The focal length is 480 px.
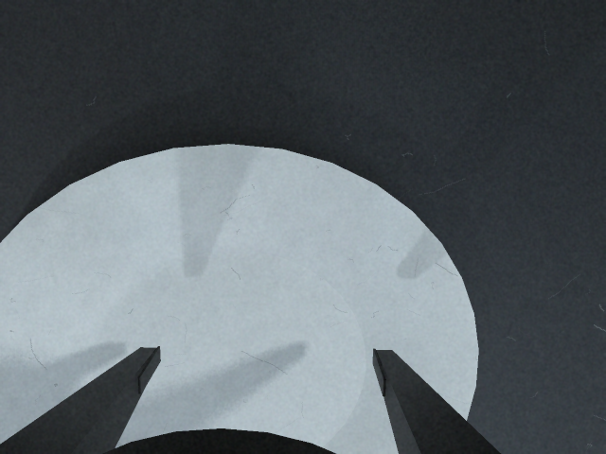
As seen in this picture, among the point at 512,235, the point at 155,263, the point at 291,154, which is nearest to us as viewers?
the point at 291,154

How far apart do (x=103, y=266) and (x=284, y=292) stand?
67 mm

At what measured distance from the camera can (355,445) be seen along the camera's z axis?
214 mm

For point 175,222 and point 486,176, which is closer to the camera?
point 175,222

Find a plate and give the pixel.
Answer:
(232, 297)

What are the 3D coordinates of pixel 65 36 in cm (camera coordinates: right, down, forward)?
(-7.6, -6.1, 15.4)

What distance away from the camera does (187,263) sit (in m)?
0.180

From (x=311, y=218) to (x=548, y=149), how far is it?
0.322 ft

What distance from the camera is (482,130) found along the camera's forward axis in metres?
0.183

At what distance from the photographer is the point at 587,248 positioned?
206 mm

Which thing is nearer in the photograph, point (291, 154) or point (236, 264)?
point (291, 154)

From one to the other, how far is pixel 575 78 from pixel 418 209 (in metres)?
0.075

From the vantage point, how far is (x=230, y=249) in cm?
18.0

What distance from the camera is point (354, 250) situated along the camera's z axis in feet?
0.588

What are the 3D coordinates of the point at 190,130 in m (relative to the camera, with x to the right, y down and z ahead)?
(-0.039, -0.034, 0.169)

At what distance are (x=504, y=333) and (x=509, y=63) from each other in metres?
0.114

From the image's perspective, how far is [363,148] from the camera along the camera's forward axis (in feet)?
0.586

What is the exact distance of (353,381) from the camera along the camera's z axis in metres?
0.207
